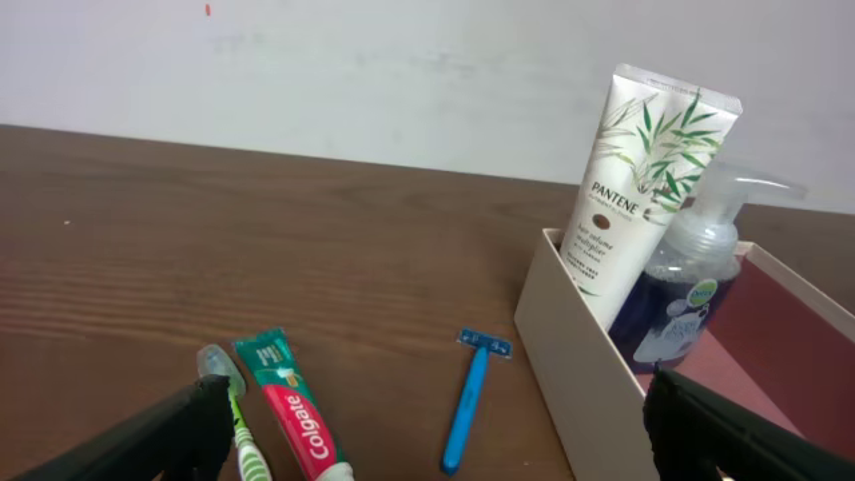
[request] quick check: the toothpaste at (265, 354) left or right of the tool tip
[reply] left
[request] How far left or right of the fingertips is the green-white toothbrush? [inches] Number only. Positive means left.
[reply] 5.1
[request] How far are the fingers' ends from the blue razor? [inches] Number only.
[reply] 9.7
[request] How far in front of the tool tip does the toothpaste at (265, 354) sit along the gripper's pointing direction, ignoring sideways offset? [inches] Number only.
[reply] 6.0
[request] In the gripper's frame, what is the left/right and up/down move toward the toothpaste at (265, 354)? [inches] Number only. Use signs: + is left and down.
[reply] (4.3, 4.7)
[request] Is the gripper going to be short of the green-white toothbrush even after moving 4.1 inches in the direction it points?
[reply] Yes
